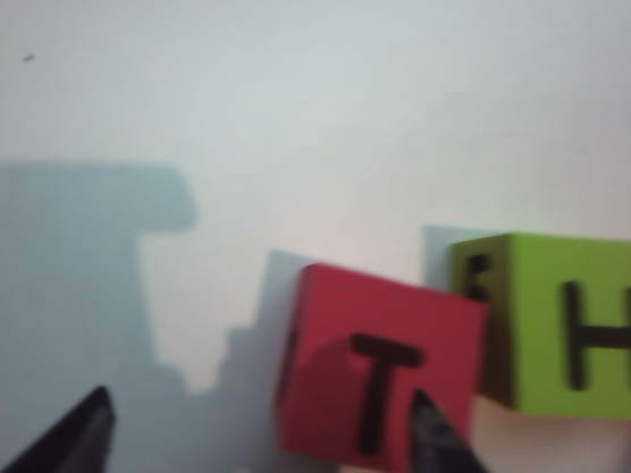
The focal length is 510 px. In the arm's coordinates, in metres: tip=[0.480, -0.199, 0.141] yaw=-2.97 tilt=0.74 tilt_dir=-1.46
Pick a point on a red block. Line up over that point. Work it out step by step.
Red block: pixel (371, 339)
Going straight down, the gripper lands at: (266, 366)
Error right in the picture ≈ 0.028 m
Error up in the picture ≈ 0.011 m
Picture right, in the arm's axes = (cos(yaw), sin(yaw)) = (cos(-2.97), sin(-2.97)) = (-0.985, -0.171)
Picture up, in the arm's axes = (-sin(yaw), cos(yaw)) = (0.171, -0.985)
Move = error right × picture right + error up × picture up = 0.028 × (-0.985, -0.171) + 0.011 × (0.171, -0.985) = (-0.026, -0.016) m
Target = tip + move = (0.480, -0.199) + (-0.026, -0.016) = (0.454, -0.215) m
Distance to move = √((-0.026)² + (-0.016)²) = 0.031 m
Lined up already (within 0.02 m)? 0.031 ≥ 0.02, so no
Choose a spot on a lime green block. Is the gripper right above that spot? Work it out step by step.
Lime green block: pixel (575, 336)
Going straight down, the gripper lands at: (266, 366)
Error right in the picture ≈ 0.087 m
Error up in the picture ≈ 0.013 m
Picture right, in the arm's axes = (cos(yaw), sin(yaw)) = (cos(-2.97), sin(-2.97)) = (-0.985, -0.171)
Picture up, in the arm's axes = (-sin(yaw), cos(yaw)) = (0.171, -0.985)
Move = error right × picture right + error up × picture up = 0.087 × (-0.985, -0.171) + 0.013 × (0.171, -0.985) = (-0.083, -0.028) m
Target = tip + move = (0.480, -0.199) + (-0.083, -0.028) = (0.397, -0.227) m
Distance to move = √((-0.083)² + (-0.028)²) = 0.088 m
Lined up (within 0.02 m)? 0.088 ≥ 0.02, so no
